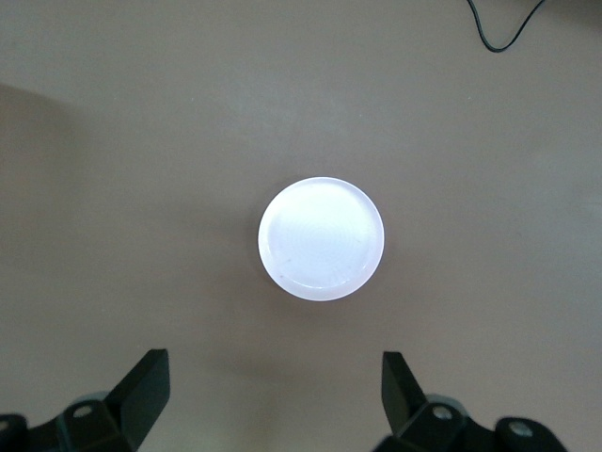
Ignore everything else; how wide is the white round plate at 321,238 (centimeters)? 18.6 cm
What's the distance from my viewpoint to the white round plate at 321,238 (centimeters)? 55.0 cm
